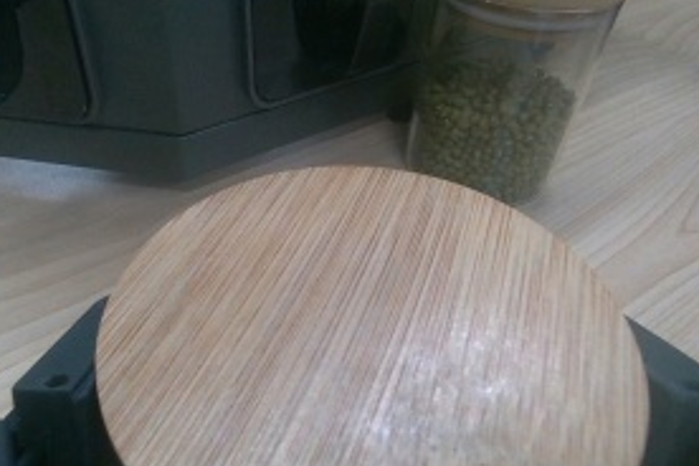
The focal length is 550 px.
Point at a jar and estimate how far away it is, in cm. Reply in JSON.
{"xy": [520, 36], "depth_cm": 16.1}
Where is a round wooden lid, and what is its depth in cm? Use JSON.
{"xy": [376, 396], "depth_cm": 6.1}
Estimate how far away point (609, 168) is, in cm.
22.7
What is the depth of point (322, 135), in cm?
24.3
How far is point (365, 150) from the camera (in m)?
0.235
